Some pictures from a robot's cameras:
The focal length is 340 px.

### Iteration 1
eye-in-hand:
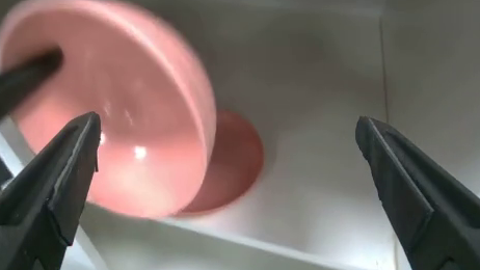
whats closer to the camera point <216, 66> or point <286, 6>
Point <216, 66>
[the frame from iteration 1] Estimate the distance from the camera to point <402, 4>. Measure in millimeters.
528 millimeters

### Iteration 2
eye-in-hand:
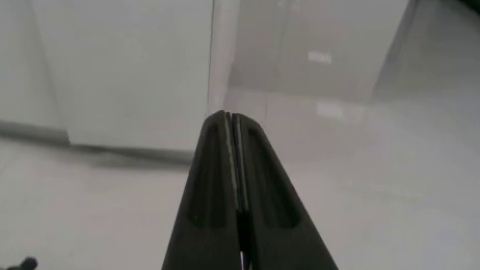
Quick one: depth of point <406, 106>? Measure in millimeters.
1407 millimeters
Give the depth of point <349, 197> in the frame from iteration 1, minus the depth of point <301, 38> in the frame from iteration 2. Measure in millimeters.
-970 millimeters
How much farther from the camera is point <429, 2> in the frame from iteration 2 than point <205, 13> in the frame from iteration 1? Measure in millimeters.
1724 millimeters
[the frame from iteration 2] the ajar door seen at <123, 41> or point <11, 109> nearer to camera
The ajar door seen at <123, 41>
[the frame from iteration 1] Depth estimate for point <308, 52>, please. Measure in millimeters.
602 millimeters
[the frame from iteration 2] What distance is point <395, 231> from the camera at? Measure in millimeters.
934 millimeters
